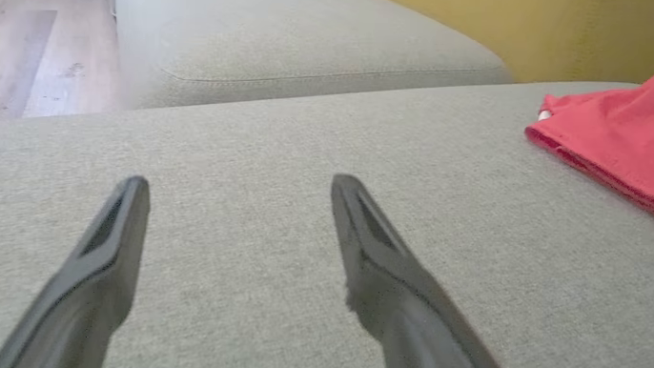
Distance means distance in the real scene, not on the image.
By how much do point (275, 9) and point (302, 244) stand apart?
57.9cm

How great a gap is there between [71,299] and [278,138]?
265 millimetres

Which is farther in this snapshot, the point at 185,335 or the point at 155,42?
the point at 155,42

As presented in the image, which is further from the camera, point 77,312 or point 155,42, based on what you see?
point 155,42

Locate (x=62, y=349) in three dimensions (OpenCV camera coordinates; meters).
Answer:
(-0.036, 0.023, 0.060)

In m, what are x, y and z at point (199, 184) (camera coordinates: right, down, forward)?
(-0.073, 0.000, 0.260)

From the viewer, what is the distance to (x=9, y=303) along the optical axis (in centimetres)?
17.1

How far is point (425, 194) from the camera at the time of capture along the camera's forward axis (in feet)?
0.93

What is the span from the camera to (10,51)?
1392 millimetres

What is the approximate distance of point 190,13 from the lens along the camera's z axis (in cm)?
69.2

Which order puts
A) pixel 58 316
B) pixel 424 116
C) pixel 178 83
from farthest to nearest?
pixel 178 83 → pixel 424 116 → pixel 58 316

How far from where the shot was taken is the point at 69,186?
242 mm

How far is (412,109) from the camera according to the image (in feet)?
1.35

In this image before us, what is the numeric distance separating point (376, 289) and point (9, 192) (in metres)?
0.23

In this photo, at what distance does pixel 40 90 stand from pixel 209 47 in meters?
0.88

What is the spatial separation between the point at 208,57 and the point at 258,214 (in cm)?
38.4

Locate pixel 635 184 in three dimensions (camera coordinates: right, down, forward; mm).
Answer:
(179, -1, 306)

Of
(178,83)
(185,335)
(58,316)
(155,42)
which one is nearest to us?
(58,316)

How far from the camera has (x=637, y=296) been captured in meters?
0.24

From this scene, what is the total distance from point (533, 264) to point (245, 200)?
0.14 m

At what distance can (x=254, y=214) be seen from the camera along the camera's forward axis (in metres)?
0.24

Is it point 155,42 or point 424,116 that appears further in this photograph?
point 155,42

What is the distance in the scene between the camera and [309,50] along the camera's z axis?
61.7 centimetres
